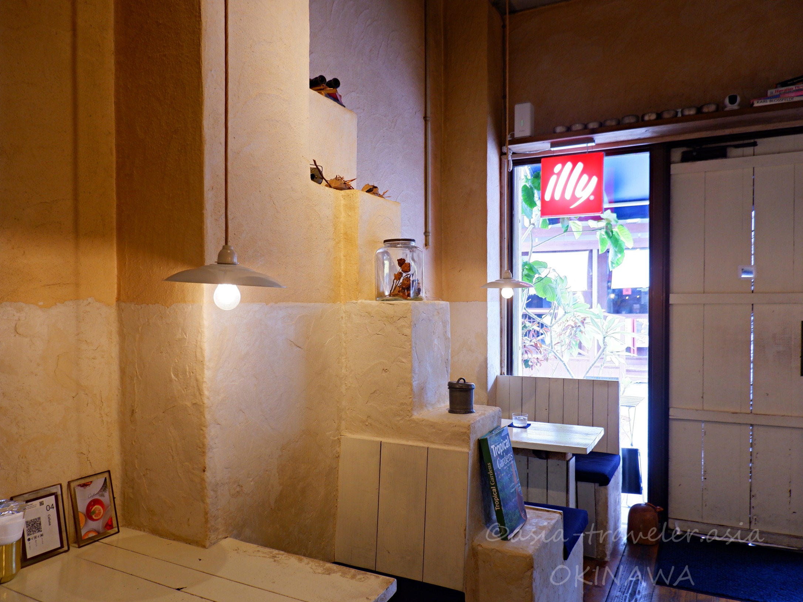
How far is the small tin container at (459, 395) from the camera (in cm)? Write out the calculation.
Edge pixels: (461, 377), (461, 413)
Real size: about 12.0 cm
Apparent size = 413 - 377 = 36 px
Focal length: about 610 px
Depth = focal length * real size / apparent size = 610 * 12.0 / 36 = 203.3 cm
